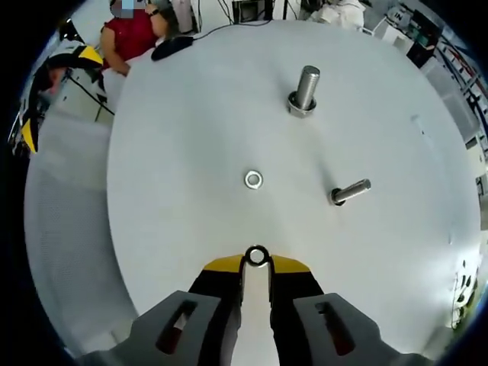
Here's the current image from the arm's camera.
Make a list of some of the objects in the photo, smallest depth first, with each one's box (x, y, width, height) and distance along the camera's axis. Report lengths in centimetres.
- silver metal bolt: [330, 179, 41, 27], 14.5 cm
- silver metal bolt: [287, 66, 33, 52], 16.5 cm

